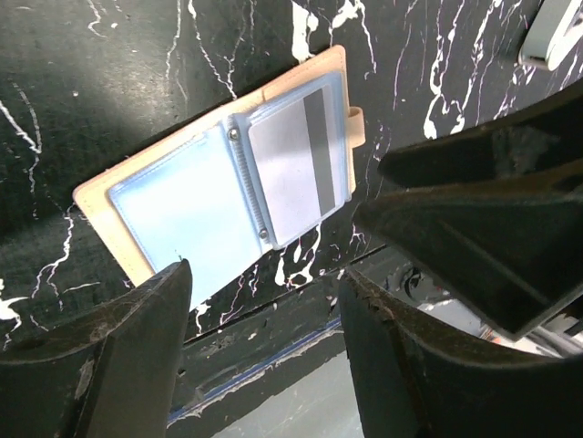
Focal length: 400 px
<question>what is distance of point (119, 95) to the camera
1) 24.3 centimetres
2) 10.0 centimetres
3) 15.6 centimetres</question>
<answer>3</answer>
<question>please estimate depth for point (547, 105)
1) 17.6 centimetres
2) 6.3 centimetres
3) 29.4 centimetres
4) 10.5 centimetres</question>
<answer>1</answer>
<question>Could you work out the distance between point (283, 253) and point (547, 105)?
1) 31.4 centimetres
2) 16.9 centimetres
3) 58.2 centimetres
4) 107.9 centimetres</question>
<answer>2</answer>
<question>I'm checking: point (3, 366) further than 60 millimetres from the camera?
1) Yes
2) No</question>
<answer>2</answer>
